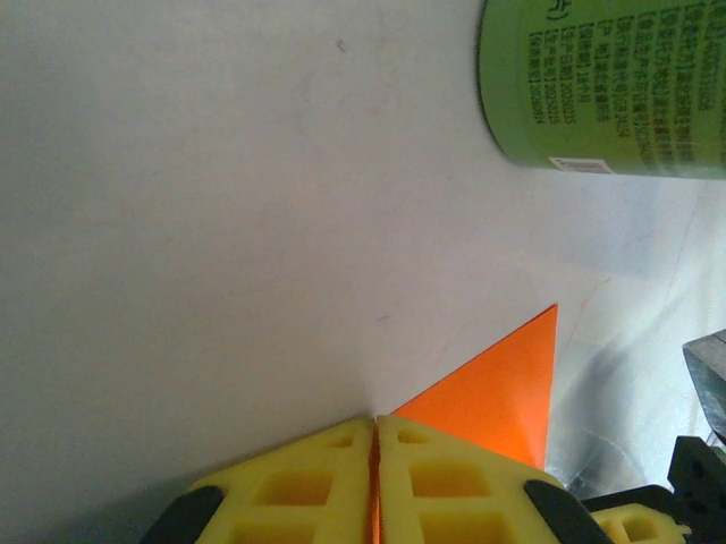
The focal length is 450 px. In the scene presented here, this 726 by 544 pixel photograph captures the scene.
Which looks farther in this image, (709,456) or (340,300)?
(709,456)

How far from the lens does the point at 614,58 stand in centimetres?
7.0

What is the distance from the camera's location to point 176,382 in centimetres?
6.2

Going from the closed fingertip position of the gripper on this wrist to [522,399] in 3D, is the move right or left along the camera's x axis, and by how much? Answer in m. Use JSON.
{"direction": "right", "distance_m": 0.047}

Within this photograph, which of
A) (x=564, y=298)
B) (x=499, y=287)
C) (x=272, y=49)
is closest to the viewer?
(x=272, y=49)

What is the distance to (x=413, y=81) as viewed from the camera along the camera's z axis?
0.258 feet

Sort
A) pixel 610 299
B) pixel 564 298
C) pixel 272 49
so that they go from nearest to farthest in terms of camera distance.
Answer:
pixel 272 49
pixel 564 298
pixel 610 299

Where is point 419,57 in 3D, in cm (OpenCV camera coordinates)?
(1.0, -3.8, 7.8)

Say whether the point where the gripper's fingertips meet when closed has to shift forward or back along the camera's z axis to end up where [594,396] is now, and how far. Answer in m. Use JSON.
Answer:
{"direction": "forward", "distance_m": 0.088}

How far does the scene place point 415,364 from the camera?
0.319 ft

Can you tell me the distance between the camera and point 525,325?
12.7 centimetres

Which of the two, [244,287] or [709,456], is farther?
[709,456]

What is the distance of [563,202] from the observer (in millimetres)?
125

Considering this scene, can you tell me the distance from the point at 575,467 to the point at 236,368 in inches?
6.88

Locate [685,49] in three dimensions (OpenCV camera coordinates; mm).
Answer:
(46, -32, 63)

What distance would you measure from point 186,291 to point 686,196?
23.0cm

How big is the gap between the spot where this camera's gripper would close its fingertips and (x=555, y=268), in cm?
7.6

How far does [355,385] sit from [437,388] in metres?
0.027

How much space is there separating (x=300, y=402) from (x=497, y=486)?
3.5 cm

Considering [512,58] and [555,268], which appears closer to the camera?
[512,58]

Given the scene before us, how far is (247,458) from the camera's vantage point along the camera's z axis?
0.241 feet

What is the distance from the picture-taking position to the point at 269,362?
72 millimetres

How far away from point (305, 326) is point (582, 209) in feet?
0.330

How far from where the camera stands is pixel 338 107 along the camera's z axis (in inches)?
2.74

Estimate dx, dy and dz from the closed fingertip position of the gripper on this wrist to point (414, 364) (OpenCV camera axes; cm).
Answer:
(0.9, -1.5, 0.3)

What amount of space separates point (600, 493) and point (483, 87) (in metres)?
0.221

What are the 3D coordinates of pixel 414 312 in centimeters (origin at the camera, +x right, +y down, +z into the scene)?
(1.1, 0.9, 9.3)
